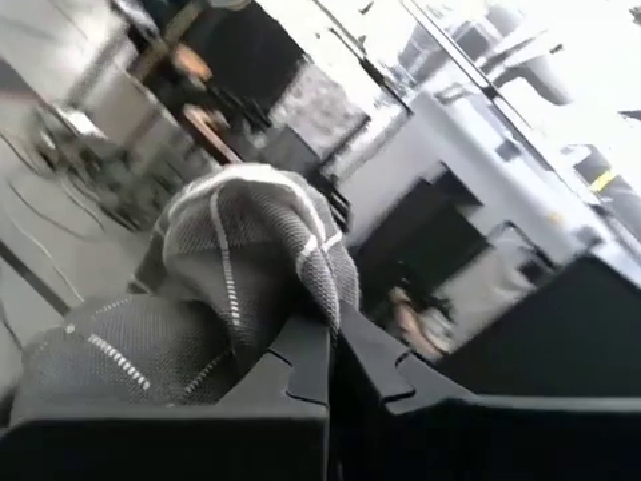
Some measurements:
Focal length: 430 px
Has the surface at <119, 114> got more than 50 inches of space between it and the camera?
yes
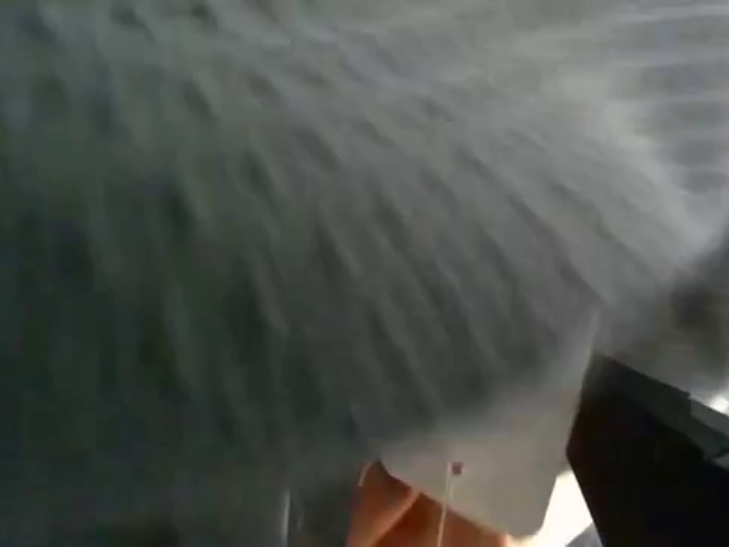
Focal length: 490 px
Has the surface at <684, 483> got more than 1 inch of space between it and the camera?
yes
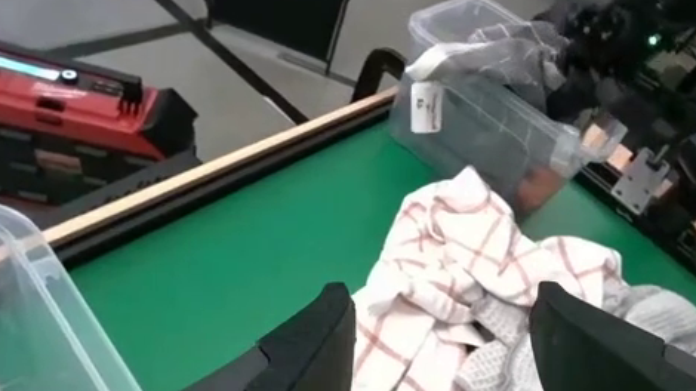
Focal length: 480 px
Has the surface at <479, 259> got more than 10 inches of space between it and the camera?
yes
